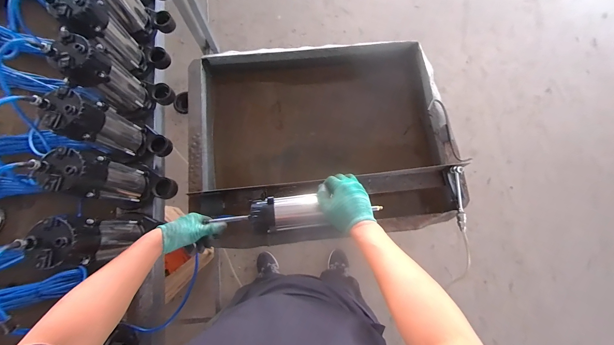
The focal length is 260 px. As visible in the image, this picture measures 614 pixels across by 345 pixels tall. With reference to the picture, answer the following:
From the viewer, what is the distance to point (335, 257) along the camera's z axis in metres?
1.392

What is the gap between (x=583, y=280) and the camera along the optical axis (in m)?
1.498

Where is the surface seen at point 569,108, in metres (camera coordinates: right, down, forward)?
(1.705, -0.414, 1.684)

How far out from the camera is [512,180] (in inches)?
63.88

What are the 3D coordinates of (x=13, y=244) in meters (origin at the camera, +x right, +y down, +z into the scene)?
(-0.482, 0.119, 0.424)

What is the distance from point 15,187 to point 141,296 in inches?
17.82

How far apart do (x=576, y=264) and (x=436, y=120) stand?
5.156ft

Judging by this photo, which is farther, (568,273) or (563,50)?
(563,50)

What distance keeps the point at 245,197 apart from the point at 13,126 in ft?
2.649

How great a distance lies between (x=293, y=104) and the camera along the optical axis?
0.971 meters

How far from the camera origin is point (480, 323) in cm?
144.4

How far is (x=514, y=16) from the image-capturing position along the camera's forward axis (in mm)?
1852

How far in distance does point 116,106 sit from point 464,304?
73.15 inches

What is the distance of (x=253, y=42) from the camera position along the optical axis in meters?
1.754

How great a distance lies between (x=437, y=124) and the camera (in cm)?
77.8

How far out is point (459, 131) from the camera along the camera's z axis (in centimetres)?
173.8

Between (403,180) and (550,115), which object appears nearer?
(403,180)

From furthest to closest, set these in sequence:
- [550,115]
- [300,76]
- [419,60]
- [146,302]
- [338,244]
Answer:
[550,115]
[338,244]
[300,76]
[419,60]
[146,302]

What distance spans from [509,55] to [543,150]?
0.744 meters

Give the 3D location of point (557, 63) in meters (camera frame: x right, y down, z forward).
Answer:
(1.820, -0.794, 1.881)

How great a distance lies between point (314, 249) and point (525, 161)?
1417 mm

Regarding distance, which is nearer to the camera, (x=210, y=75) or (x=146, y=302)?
(x=146, y=302)

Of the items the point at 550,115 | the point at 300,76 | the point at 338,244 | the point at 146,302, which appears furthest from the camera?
the point at 550,115
